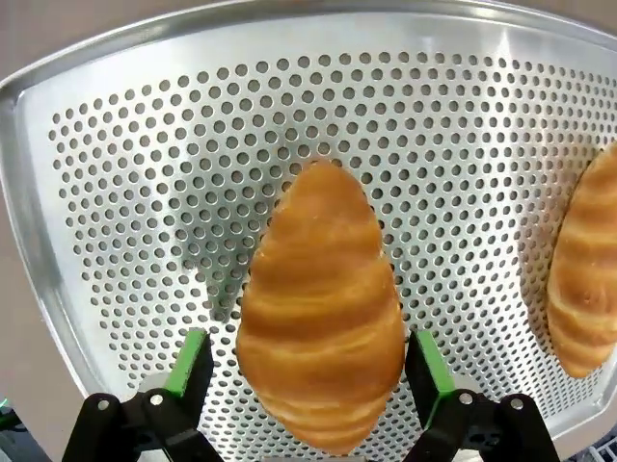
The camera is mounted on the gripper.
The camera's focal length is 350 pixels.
Operator: Tell me the distance from the viewpoint to the perforated steel tray at pixel [146, 173]. Reply in plain English.
Robot: As far as I can tell, the perforated steel tray at pixel [146, 173] is 13.5 centimetres from the camera.
Operator: Depth estimate for pixel [445, 178], please. Reply in plain English.
Robot: The distance between the lens and pixel [445, 178] is 14.3 centimetres.
Operator: What distance is pixel [251, 310] from the camera at? Reply in plain English.
Robot: Seen from the camera, pixel [251, 310] lies at a depth of 12.7 centimetres.
Operator: which one closer to camera, pixel [575, 60] or pixel [366, 442]? Reply in plain English.
Robot: In this photo, of pixel [575, 60] and pixel [366, 442], the one closer to the camera is pixel [575, 60].
Operator: Camera distance of pixel [398, 81]? Reply in plain English.
Robot: Relative to the camera, pixel [398, 81] sits at a depth of 12.9 centimetres.
Operator: Quick one: depth of pixel [337, 391]? Reply in plain English.
Robot: The distance between the lens and pixel [337, 391] is 11.7 centimetres.
